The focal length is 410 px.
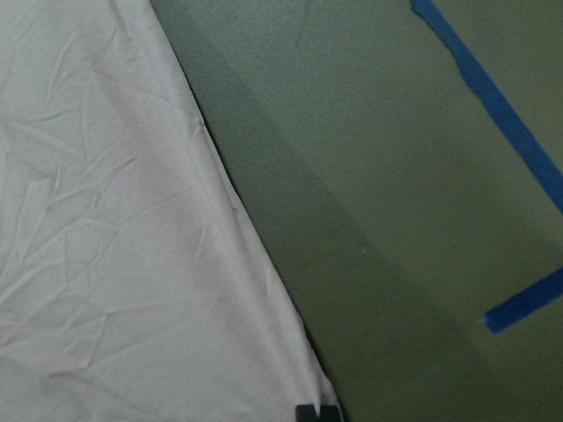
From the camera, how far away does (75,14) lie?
0.225 metres

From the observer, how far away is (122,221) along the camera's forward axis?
211 mm

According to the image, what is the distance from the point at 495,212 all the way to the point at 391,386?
9.3 cm

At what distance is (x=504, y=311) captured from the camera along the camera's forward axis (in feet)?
0.597

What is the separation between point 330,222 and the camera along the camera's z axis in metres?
0.196

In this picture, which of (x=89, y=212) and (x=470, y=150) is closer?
(x=470, y=150)

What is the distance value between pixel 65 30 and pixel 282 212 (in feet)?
0.524

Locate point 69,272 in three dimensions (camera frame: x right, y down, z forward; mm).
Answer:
(-112, 33, 213)

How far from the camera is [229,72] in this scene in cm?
21.1

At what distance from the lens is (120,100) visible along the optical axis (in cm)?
21.7

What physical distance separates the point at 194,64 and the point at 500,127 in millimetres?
154

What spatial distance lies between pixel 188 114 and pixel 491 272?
0.165 metres

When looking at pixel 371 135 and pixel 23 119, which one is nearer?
pixel 371 135

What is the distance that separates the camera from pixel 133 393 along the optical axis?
20.0 cm

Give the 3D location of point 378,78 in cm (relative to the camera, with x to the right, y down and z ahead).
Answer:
(4.7, -6.4, 19.9)

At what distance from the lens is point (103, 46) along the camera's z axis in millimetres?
221

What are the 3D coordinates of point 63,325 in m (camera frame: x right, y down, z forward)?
(-0.113, 0.060, 0.210)

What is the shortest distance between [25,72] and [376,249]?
21.4 centimetres

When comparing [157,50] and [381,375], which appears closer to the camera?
[381,375]

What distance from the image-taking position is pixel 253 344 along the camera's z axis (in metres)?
0.191

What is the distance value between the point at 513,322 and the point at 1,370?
9.97 inches
